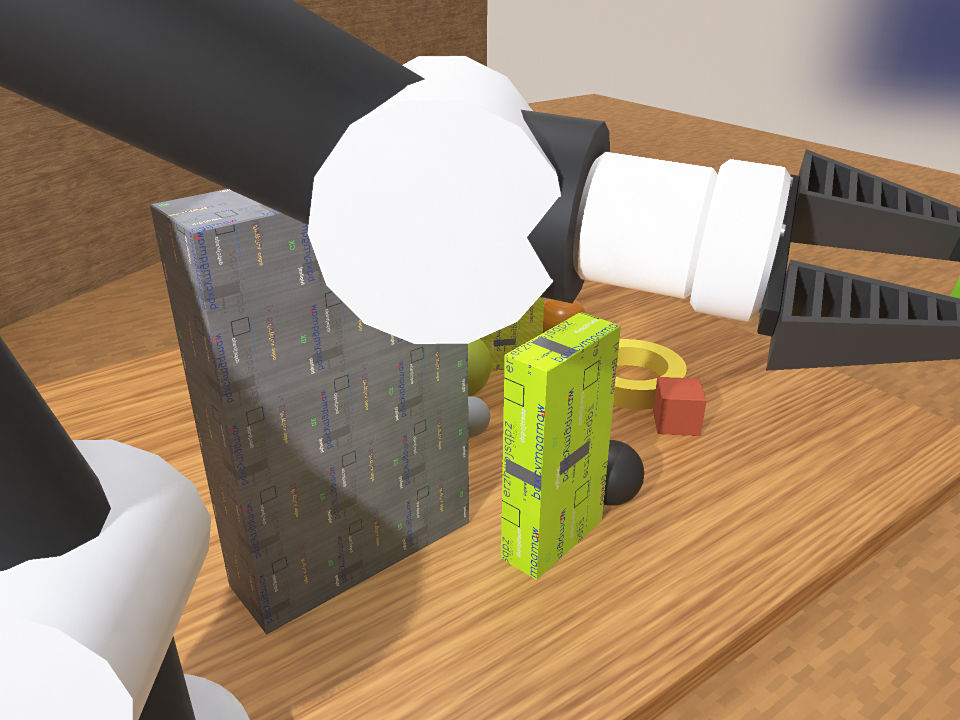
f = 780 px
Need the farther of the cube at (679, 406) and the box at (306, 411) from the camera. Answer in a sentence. Of the pair the cube at (679, 406) and the box at (306, 411), the one farther out is the cube.
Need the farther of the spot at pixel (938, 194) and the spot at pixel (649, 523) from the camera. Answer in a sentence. Of the pair the spot at pixel (938, 194) and the spot at pixel (649, 523), the one farther out is the spot at pixel (938, 194).
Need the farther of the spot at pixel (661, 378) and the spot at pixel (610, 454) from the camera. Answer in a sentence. Of the pair the spot at pixel (661, 378) and the spot at pixel (610, 454), the one farther out is the spot at pixel (661, 378).
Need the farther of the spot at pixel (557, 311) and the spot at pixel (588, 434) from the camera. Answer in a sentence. Of the pair the spot at pixel (557, 311) and the spot at pixel (588, 434), the one farther out is the spot at pixel (557, 311).
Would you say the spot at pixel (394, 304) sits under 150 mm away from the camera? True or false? false
